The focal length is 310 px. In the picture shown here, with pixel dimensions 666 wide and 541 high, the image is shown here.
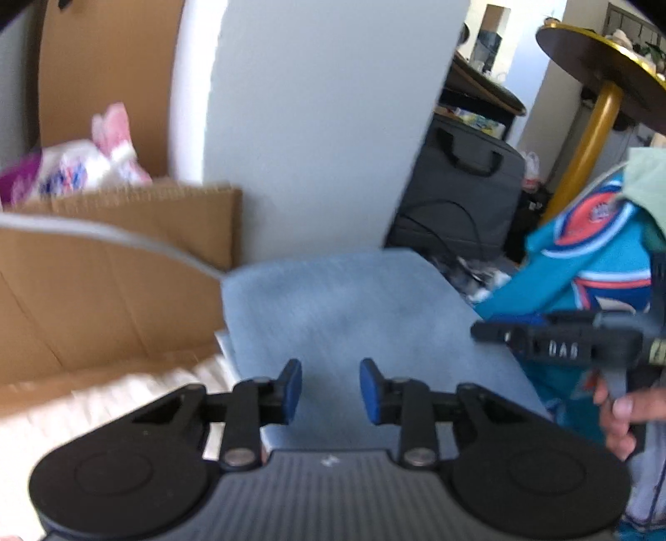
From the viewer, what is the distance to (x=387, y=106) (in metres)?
0.277

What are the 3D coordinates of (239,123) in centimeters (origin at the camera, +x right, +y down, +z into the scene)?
(-7.8, -14.7, 22.7)

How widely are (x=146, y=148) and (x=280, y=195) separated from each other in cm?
33.0

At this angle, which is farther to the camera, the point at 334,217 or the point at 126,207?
the point at 334,217

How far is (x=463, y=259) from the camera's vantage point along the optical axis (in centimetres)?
68.8

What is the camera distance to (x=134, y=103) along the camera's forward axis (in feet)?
1.169

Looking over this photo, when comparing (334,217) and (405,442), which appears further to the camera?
(334,217)

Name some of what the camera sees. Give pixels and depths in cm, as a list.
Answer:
- teal jersey (590, 266): 25.2 cm
- blue cloth (354, 316): 24.5 cm

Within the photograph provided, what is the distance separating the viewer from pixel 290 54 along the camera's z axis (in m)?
0.201

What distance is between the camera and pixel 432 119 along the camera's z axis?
0.517 metres

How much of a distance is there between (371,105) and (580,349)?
0.286 m

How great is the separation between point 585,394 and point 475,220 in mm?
460

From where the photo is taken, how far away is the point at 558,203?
0.678 m

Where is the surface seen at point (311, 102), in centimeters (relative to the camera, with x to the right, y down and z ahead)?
(-1.7, -17.5, 24.2)

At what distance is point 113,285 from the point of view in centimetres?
24.2

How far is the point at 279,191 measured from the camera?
293 mm

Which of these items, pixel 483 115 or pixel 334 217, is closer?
pixel 334 217

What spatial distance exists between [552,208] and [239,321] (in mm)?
894
